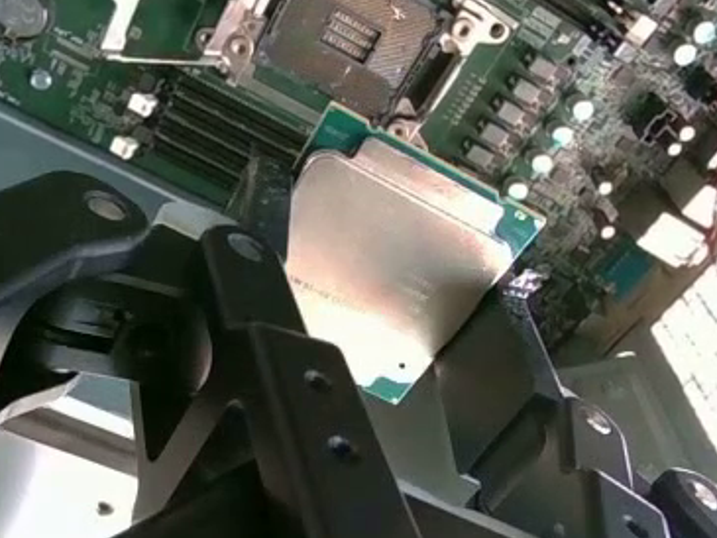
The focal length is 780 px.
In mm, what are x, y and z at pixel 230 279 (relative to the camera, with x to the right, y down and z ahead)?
(-17, 1, 101)

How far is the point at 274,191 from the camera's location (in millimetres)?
134

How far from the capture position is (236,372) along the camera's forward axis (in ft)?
0.287

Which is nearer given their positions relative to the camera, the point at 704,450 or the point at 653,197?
the point at 704,450

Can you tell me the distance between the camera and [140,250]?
10.6 cm

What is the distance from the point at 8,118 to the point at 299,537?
288 millimetres

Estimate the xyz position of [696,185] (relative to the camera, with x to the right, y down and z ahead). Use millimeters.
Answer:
(131, -32, 312)

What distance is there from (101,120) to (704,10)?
23.6 centimetres

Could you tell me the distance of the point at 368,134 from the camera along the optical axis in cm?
13.8

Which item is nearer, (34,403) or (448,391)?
(34,403)

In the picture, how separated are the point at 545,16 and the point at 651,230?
0.307 ft

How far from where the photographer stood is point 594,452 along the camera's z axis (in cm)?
11.3

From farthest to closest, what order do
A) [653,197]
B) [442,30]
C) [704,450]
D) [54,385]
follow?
[653,197] → [442,30] → [704,450] → [54,385]

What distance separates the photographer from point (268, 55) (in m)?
0.300

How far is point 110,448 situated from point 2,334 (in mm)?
133

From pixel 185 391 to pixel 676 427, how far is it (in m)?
0.235

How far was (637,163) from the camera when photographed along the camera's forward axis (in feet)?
1.086

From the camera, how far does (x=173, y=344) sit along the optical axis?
0.348 feet

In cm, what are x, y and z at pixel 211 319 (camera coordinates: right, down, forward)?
(-1.8, 0.6, 9.6)

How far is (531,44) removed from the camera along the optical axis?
0.995 feet

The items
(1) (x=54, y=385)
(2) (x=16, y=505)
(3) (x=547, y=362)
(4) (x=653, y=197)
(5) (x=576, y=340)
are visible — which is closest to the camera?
(1) (x=54, y=385)

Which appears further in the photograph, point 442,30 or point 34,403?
point 442,30

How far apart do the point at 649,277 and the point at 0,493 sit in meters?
0.339
